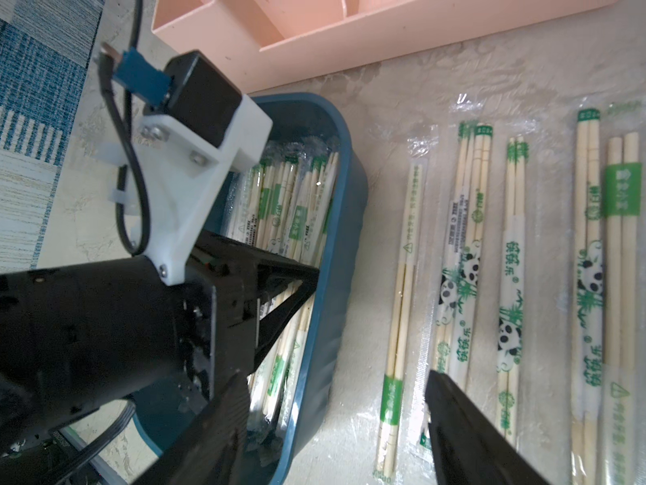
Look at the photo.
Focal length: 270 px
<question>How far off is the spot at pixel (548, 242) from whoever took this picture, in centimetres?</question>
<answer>around 15.3 cm</answer>
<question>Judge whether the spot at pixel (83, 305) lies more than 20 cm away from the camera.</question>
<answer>no</answer>
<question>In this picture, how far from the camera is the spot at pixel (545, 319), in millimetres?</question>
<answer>around 149 mm</answer>
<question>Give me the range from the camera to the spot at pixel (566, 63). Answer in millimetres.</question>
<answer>around 163 mm</answer>
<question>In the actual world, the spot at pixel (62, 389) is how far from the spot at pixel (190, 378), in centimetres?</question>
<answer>around 4.7 cm</answer>
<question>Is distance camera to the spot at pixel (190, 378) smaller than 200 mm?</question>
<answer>yes</answer>
